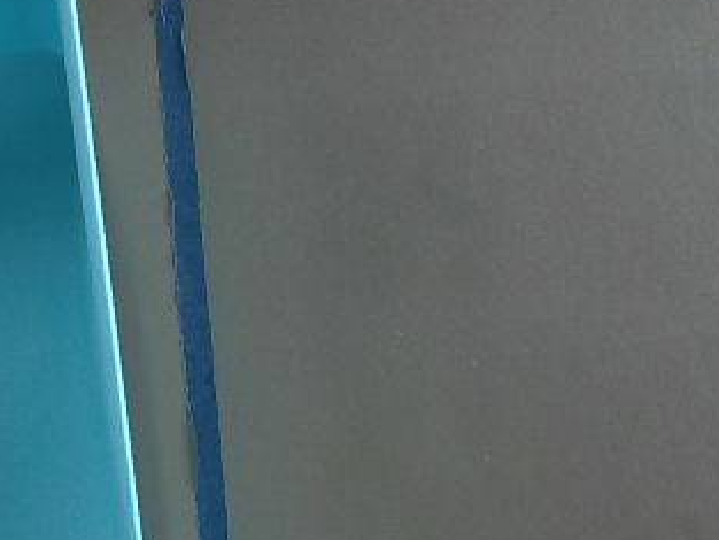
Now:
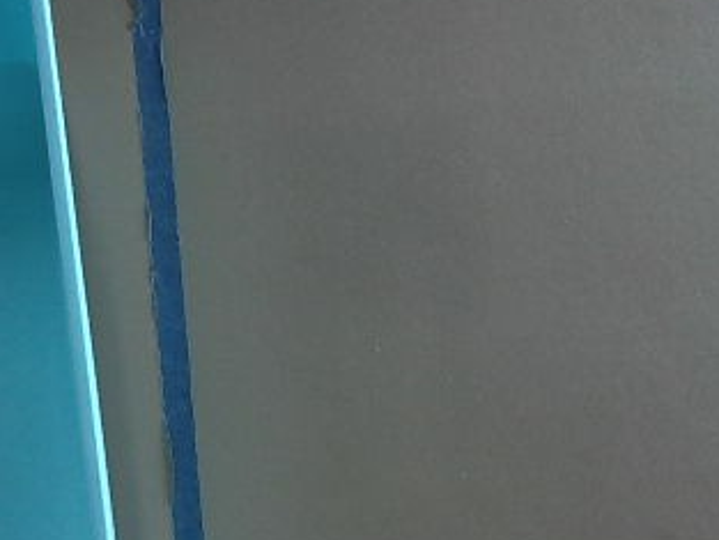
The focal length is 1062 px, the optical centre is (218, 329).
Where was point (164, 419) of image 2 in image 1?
[187, 405]
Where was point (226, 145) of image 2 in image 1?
[247, 132]
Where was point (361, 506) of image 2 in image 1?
[384, 491]
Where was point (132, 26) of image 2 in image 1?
[153, 13]
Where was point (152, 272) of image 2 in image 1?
[175, 258]
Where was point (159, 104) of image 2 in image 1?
[180, 91]
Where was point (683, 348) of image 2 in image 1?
[706, 331]
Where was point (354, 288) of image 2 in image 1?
[376, 273]
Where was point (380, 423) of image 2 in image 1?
[402, 408]
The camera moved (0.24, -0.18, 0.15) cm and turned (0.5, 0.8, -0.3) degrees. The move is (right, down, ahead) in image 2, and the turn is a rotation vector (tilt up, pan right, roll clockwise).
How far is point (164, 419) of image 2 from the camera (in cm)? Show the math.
Same point in image 1: (187, 405)
Lens distortion: small
Corrected for the turn = (187, 405) rotated by (-0.5, -0.8, 0.3) degrees = (172, 414)
Parallax in x = 172 - 164 = 8 px, too small to triangulate
Depth ≈ 35.6 cm
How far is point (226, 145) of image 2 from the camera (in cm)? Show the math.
Same point in image 1: (247, 132)
Lens distortion: small
Corrected for the turn = (247, 132) rotated by (-0.5, -0.8, 0.3) degrees = (233, 142)
Parallax in x = 233 - 226 = 7 px, too small to triangulate
Depth ≈ 35.6 cm
